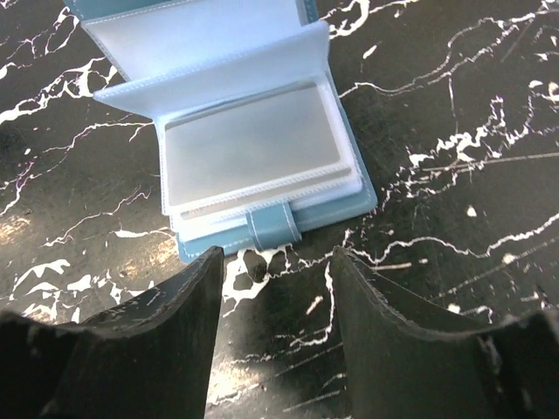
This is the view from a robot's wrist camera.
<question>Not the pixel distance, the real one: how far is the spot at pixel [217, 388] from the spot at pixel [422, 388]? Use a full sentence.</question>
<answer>The real-world distance between the spot at pixel [217, 388] and the spot at pixel [422, 388] is approximately 133 mm.</answer>
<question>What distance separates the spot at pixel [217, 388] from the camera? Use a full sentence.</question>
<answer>From where the picture was taken, the spot at pixel [217, 388] is about 167 mm away.</answer>
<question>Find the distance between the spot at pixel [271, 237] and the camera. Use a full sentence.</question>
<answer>Seen from the camera, the spot at pixel [271, 237] lies at a depth of 162 mm.</answer>
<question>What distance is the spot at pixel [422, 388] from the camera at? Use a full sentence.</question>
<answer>The photo places the spot at pixel [422, 388] at a depth of 60 mm.</answer>
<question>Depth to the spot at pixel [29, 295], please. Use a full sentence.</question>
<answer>The camera sees the spot at pixel [29, 295] at a depth of 192 mm.</answer>
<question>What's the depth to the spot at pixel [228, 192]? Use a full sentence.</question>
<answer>Measured from the camera, the spot at pixel [228, 192] is 166 mm away.</answer>
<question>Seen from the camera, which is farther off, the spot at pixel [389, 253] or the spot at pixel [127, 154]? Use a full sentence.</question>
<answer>Comparing the spot at pixel [389, 253] with the spot at pixel [127, 154], the object at greater depth is the spot at pixel [127, 154].</answer>
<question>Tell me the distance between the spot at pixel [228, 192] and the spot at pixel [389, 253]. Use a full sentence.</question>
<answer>Taking depth into account, the spot at pixel [228, 192] and the spot at pixel [389, 253] are 84 mm apart.</answer>
